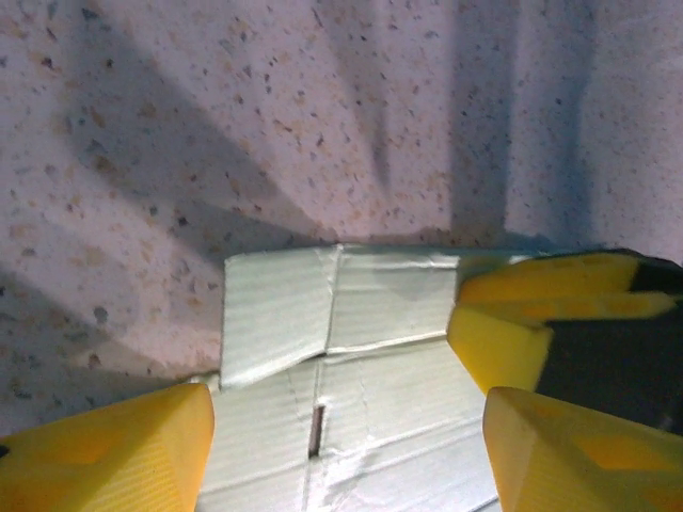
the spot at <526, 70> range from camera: 167 mm
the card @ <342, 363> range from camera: 141 mm
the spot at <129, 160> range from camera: 97 mm
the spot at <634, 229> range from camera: 252 mm
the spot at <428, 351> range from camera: 165 mm
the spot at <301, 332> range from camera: 128 mm
